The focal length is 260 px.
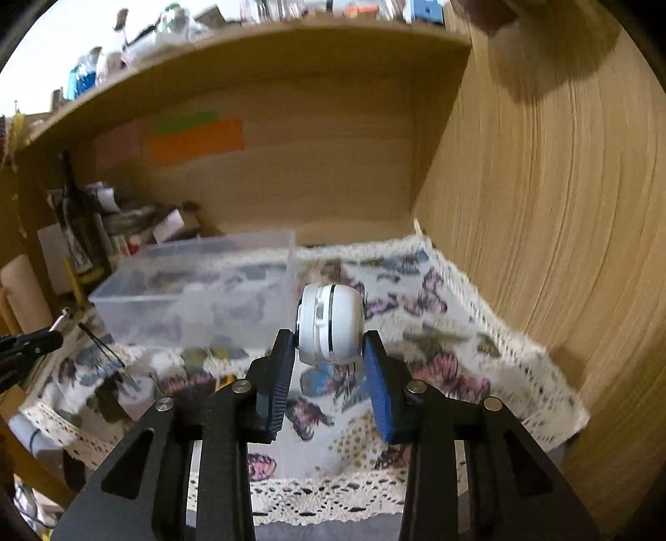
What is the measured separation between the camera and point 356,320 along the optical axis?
11.9cm

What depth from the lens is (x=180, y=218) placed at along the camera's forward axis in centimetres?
39.9

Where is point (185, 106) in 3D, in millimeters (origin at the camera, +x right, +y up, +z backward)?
(-268, 322, -356)

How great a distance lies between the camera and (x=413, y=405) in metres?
0.071

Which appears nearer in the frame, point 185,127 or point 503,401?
point 503,401

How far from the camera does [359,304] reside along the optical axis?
0.404 feet

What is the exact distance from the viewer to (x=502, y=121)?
0.584 feet

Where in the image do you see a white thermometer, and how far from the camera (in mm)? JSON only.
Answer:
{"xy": [330, 325], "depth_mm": 117}

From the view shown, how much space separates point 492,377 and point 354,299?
17.5 centimetres

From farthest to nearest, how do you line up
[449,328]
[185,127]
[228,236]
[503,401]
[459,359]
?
[185,127] → [228,236] → [449,328] → [459,359] → [503,401]

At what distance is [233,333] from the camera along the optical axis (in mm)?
243

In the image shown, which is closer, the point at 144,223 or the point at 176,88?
the point at 176,88

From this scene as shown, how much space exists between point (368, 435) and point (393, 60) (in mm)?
457

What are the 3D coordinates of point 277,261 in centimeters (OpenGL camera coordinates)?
(-8.4, 2.5, -43.2)

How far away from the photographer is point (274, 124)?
1.302ft

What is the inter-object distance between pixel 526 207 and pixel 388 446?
23.1cm

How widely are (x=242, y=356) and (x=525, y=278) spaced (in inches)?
11.39

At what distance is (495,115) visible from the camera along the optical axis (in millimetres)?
184
